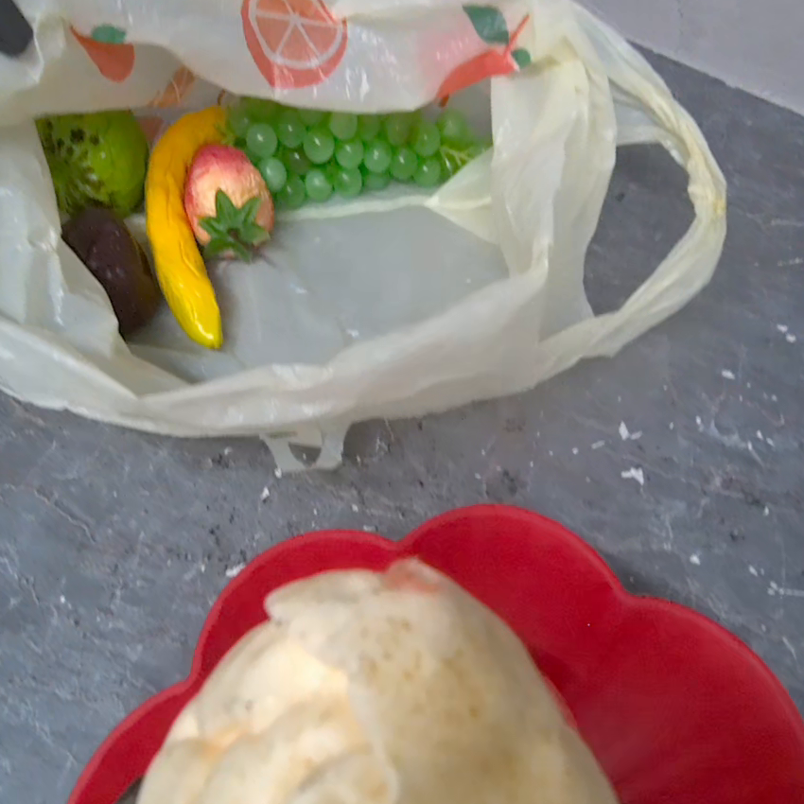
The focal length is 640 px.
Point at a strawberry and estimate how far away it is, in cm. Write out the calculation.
Pixel: (224, 187)
Opposite edges: (183, 202), (272, 202)
Apparent size = 272 - 183 = 89 px
Real size ≈ 4.8 cm
Depth = focal length · real size / apparent size = 640 · 4.8 / 89 = 34.5 cm
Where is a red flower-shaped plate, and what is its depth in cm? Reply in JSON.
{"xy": [685, 715], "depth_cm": 23.8}
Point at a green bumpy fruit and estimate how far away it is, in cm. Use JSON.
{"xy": [92, 148], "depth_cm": 35.1}
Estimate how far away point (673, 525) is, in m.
0.309
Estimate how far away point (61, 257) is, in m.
0.284
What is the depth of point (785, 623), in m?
0.288
